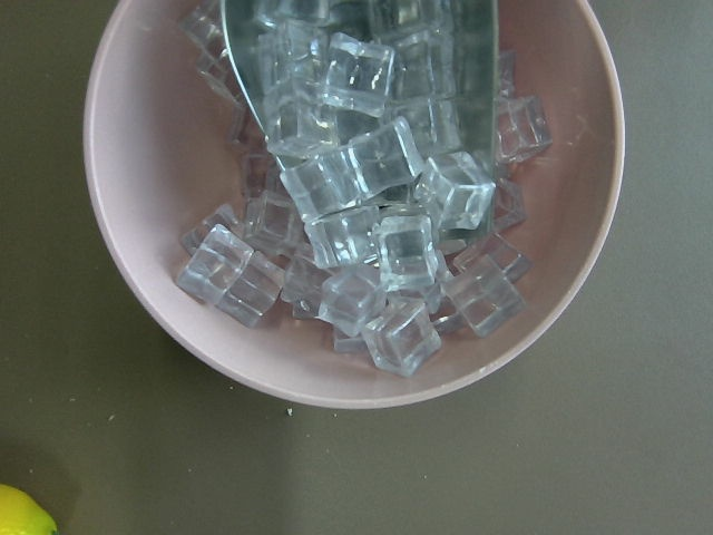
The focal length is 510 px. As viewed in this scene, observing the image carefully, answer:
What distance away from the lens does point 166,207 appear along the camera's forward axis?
231mm

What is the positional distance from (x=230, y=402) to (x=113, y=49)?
0.19 m

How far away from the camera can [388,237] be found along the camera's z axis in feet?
0.67

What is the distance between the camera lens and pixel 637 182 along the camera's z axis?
0.29 m

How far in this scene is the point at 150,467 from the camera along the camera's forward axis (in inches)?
11.39

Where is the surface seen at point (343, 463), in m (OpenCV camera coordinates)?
(-0.008, 0.112, 0.292)

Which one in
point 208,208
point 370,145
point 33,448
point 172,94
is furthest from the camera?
point 33,448

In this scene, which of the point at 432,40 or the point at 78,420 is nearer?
the point at 432,40

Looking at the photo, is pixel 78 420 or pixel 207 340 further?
pixel 78 420

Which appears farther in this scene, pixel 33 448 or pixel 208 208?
pixel 33 448

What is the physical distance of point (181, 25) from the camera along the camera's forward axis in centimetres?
21.6

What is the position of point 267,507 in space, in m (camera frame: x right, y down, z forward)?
(-0.051, 0.137, 0.291)

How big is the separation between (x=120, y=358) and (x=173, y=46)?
6.69 inches

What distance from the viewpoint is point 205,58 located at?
22.8cm

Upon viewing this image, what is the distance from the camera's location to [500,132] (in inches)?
9.22

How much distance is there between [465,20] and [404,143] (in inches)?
2.22

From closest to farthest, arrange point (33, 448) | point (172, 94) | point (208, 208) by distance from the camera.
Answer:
point (172, 94), point (208, 208), point (33, 448)

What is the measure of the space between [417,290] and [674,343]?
180 mm

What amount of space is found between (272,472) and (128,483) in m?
0.08

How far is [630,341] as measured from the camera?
29.4 centimetres

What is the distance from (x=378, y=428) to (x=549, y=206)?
15.3 centimetres

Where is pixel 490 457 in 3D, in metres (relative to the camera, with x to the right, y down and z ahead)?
(0.076, 0.109, 0.294)

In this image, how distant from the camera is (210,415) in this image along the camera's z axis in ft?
0.95
